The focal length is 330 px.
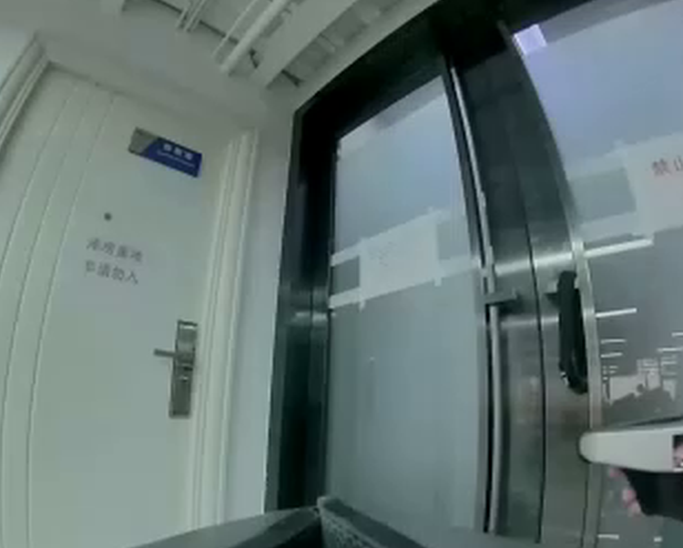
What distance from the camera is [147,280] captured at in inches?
41.45

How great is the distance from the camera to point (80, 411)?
774 mm

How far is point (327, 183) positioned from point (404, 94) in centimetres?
52.2

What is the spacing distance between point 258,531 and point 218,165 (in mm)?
1518

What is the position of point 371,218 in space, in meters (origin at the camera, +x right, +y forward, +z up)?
(0.118, 1.330, 0.219)

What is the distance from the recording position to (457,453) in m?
0.790

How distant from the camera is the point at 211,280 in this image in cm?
120.3

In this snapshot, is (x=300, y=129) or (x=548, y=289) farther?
(x=300, y=129)

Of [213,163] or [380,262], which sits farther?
[213,163]

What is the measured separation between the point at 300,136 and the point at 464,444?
1546 mm

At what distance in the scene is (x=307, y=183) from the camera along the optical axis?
1617 mm

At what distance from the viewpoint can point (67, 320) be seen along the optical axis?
82.9 centimetres

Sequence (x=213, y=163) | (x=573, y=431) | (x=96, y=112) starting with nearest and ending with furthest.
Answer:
1. (x=573, y=431)
2. (x=96, y=112)
3. (x=213, y=163)

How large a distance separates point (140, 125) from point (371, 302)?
113.4cm

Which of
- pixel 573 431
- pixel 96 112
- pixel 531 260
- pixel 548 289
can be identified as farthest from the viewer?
pixel 96 112

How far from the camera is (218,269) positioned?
4.022ft

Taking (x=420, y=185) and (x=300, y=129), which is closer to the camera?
(x=420, y=185)

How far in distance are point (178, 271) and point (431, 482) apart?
109.8cm

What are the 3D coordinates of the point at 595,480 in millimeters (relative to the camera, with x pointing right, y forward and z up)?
(541, 520, -396)

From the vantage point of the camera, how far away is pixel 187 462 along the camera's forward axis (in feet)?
3.108

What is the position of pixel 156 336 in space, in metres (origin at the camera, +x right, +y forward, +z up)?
(-0.628, 1.019, -0.194)

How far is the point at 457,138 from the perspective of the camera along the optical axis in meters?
1.045

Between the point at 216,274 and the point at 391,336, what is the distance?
0.684m
